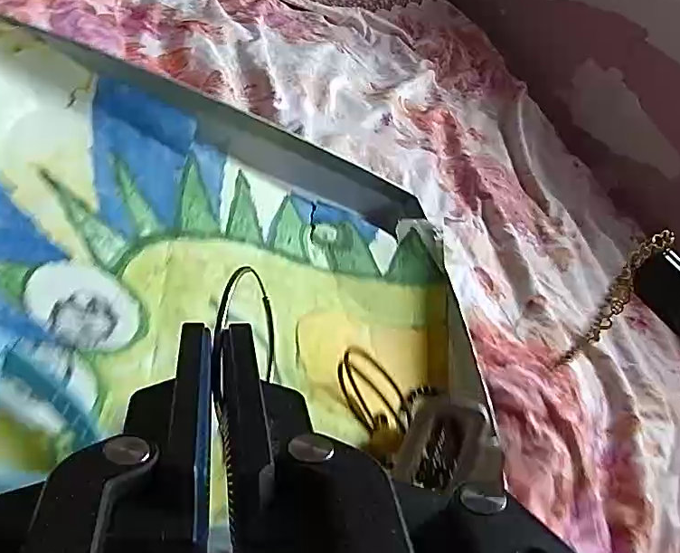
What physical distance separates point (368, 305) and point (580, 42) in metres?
1.205

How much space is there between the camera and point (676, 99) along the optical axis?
1.024 meters

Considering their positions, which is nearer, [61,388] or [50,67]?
[61,388]

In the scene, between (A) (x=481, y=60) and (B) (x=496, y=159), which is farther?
(A) (x=481, y=60)

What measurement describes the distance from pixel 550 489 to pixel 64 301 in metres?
0.308

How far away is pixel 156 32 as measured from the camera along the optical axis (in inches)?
22.60

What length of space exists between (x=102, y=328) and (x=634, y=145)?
1.217 metres

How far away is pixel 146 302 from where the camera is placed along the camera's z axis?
255 mm

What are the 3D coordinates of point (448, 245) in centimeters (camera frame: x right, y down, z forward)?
(10.5, -2.7, 53.5)

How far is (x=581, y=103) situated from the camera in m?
1.229

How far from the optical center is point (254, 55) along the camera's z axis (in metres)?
0.616

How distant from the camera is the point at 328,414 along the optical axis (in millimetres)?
293

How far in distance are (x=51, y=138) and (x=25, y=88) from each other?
3.7 centimetres

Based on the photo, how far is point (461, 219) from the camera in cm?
59.5

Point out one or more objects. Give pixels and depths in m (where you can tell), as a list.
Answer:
- floral bedspread (313, 40)
- gold chain (607, 307)
- thin wire ring (247, 304)
- tray (295, 162): 0.374 m

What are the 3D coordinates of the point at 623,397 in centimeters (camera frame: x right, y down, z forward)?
(26.6, 11.7, 46.1)

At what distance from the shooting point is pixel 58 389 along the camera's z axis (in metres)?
0.179

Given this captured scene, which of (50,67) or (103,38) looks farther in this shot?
(103,38)
